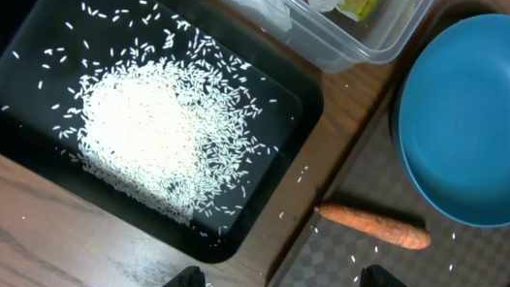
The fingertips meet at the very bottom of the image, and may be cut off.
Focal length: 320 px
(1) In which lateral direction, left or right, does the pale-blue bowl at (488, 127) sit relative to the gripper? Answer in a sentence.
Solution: To grasp the pale-blue bowl at (488, 127), the jaws have to slide right.
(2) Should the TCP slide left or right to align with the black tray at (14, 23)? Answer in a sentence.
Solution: In the photo, the black tray at (14, 23) is found to the left of the gripper.
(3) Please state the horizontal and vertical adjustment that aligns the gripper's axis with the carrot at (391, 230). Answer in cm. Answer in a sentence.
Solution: The in-plane displacement from the gripper axis to the carrot at (391, 230) amounts to 11.0 cm right and 11.9 cm down.
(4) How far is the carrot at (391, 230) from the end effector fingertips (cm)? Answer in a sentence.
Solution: From the end effector fingertips to the carrot at (391, 230) it is 24.6 cm.
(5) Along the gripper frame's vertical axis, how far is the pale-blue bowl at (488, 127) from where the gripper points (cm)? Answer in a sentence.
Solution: The up/down offset of the pale-blue bowl at (488, 127) from the tool axis, in the end effector's frame, is 3.8 cm down.
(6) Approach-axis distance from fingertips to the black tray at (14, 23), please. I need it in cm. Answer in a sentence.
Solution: The approach-axis offset between the TCP and the black tray at (14, 23) is 22.0 cm.
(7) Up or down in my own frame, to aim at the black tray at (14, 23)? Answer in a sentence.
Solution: In the wrist camera frame, the gripper points at the black tray at (14, 23) by going up.
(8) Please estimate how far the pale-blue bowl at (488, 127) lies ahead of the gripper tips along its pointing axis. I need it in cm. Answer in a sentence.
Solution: The fingertips would draw even with the pale-blue bowl at (488, 127) after a forward move of 26.5 cm.
